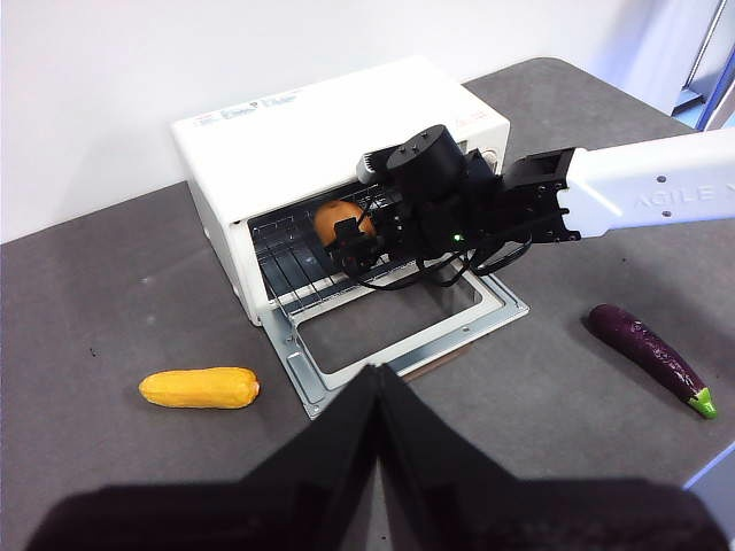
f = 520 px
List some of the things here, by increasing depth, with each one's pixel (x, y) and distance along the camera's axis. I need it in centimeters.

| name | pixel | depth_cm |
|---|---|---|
| white toaster oven | [260, 170] | 55.8 |
| orange round bread | [327, 215] | 58.7 |
| purple eggplant | [616, 326] | 62.4 |

